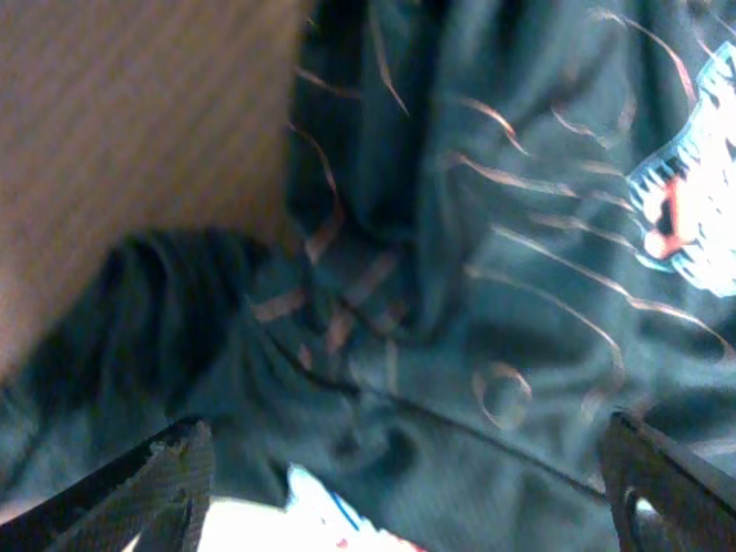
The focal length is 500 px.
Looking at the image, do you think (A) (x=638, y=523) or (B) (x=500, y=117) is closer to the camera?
(A) (x=638, y=523)

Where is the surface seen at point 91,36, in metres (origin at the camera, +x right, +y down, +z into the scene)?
(-0.064, -0.055, 0.119)

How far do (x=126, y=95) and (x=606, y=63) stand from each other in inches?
5.00

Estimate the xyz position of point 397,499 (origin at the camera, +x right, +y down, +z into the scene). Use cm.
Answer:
(0.9, 6.3, 13.9)

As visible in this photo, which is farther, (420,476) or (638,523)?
(420,476)

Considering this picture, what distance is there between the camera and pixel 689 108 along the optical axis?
146mm

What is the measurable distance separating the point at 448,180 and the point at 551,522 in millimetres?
107

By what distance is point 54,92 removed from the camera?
119 mm

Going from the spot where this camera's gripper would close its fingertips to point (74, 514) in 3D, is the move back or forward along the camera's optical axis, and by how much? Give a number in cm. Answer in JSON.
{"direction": "back", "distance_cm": 3.2}

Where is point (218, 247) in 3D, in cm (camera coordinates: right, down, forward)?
(-3.8, -0.7, 13.0)

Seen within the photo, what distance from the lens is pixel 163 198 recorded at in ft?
0.414

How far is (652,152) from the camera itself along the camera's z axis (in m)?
0.146

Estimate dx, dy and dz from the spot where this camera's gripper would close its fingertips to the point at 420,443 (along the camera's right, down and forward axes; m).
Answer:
(0.008, 0.013, 0.044)

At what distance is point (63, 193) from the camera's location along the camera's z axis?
0.401 feet

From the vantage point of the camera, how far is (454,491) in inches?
5.56

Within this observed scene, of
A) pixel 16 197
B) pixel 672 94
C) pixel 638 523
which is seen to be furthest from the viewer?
pixel 672 94

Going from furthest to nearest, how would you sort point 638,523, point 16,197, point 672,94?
point 672,94
point 16,197
point 638,523

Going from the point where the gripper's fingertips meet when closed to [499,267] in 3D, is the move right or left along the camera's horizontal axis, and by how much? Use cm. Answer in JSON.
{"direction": "right", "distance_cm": 2.9}

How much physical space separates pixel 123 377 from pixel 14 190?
0.050 metres

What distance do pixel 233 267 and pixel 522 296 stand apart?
0.078 meters

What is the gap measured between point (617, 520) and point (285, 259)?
0.307ft

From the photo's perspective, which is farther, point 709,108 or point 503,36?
point 709,108

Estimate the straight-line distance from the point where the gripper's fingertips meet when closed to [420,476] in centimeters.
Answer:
5.0

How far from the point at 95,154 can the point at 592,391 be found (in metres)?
0.149

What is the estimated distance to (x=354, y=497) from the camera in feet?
0.455

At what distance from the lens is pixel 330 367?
0.438 ft

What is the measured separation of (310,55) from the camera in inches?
5.02
